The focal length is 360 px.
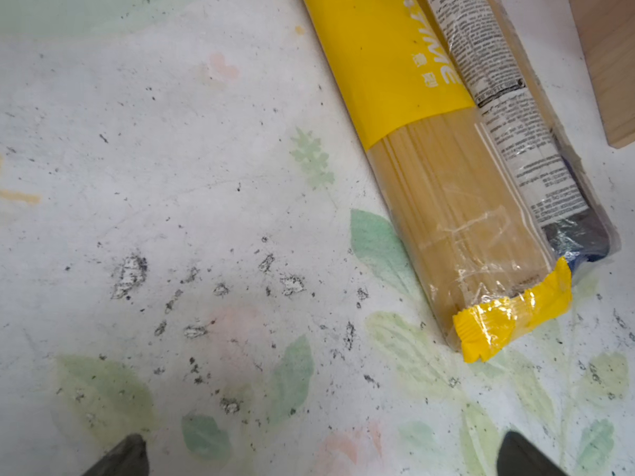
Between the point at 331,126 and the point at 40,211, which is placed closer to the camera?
the point at 40,211

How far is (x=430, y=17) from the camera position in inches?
9.95

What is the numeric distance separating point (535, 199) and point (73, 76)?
257 millimetres

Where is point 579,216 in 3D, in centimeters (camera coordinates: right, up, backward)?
(16.1, 1.2, -21.5)

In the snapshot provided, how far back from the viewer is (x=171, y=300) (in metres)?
0.152

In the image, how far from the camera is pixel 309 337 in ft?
0.548

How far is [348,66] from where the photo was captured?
0.204 meters

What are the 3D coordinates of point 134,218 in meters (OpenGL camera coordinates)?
(-0.079, 0.008, -0.157)

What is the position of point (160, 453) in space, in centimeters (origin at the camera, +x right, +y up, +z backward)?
(-5.9, -7.7, -13.3)

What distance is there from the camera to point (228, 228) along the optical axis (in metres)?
0.170

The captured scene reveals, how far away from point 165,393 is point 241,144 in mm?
115

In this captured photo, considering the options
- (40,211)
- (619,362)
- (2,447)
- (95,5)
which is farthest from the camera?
(619,362)

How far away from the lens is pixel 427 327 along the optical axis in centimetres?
19.1

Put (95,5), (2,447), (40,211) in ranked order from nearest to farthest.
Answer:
(2,447) < (40,211) < (95,5)

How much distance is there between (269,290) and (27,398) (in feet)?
0.312

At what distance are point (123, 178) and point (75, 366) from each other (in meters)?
0.075

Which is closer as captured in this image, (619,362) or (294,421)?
(294,421)

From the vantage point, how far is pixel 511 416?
7.57 inches

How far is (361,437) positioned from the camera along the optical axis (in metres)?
0.160

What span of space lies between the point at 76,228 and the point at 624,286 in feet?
1.156

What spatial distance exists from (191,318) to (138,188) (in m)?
0.060

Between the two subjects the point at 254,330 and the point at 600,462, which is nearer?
the point at 254,330

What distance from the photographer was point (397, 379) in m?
0.176
